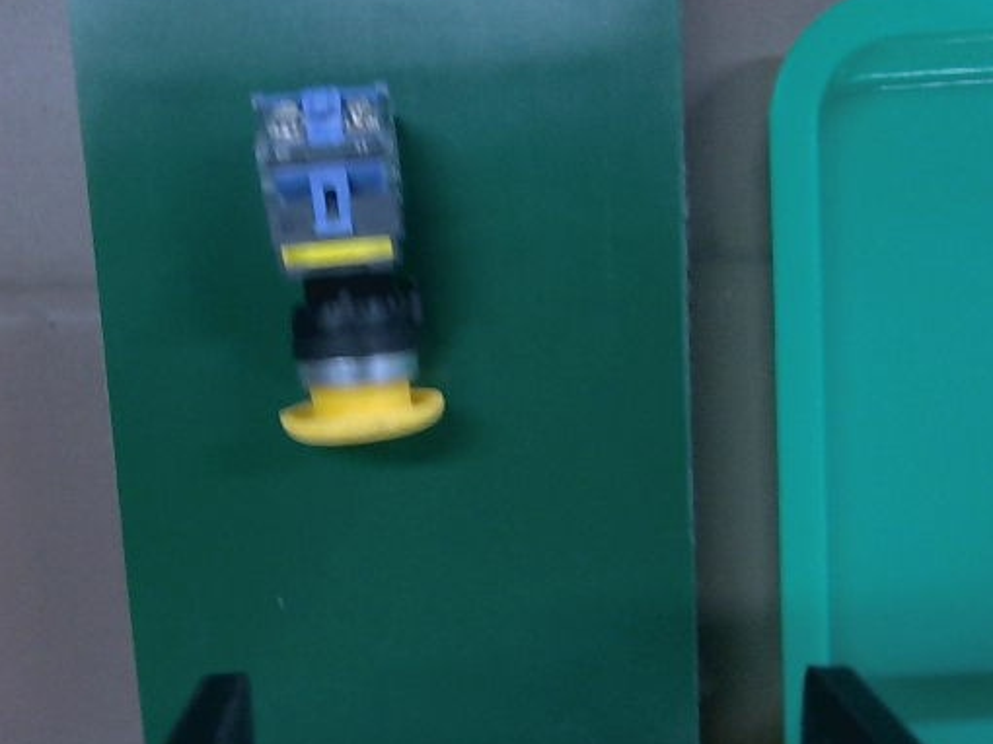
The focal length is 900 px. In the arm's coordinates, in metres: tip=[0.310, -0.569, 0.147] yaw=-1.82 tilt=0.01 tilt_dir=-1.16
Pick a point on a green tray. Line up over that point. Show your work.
Green tray: at (925, 102)
Spot straight below the gripper: (500, 564)
Offset right in the image ≈ 0.141 m
Offset up in the image ≈ 0.129 m
Image right, in the arm's axes = (cos(yaw), sin(yaw)) = (cos(-1.82), sin(-1.82)) = (-0.247, -0.969)
Image up, in the arm's axes = (-sin(yaw), cos(yaw)) = (0.969, -0.247)
Move = offset right × image right + offset up × image up = 0.141 × (-0.247, -0.969) + 0.129 × (0.969, -0.247) = (0.090, -0.168) m
Goal = tip + move = (0.310, -0.569) + (0.090, -0.168) = (0.400, -0.737) m
Length of the move = √(0.090² + (-0.168)²) = 0.191 m
Already lined up (within 0.02 m)? 0.191 ≥ 0.02, so no
